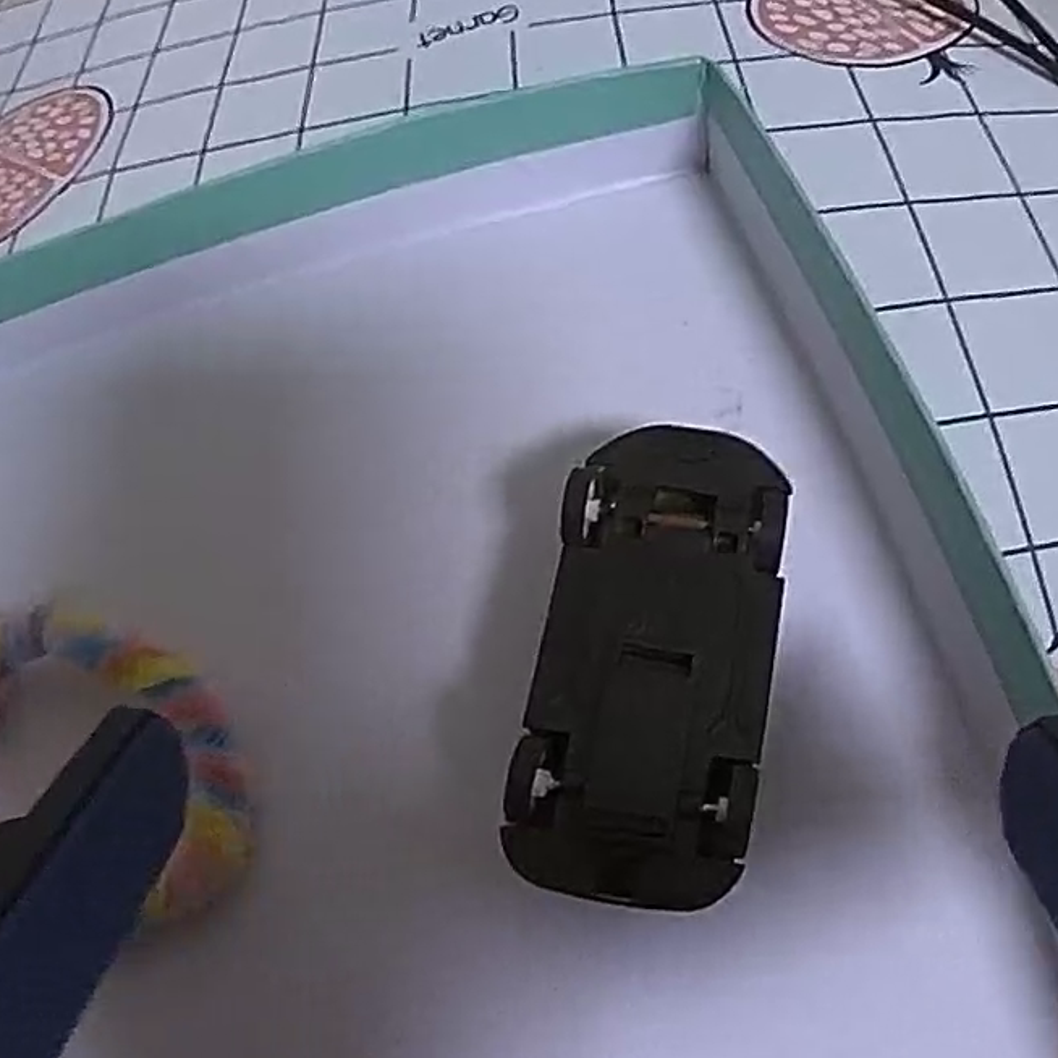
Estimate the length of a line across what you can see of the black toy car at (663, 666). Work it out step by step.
True size ≈ 3.4 cm
Endpoints: (540, 646), (770, 684)
Size in pixels = √((770 - 540)² + (684 - 646)²) = 233 px
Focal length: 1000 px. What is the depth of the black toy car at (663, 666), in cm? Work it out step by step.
Distance = focal length · true size / size in pixels = 1000 · 3.4 / 233 = 14.6 cm
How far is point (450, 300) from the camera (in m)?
0.211
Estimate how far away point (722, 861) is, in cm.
12.5
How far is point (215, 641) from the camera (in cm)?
17.3
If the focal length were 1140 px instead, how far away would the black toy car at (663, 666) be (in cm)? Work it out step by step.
Distance = focal length · true size / size in pixels = 1140 · 3.4 / 233 = 16.6 cm
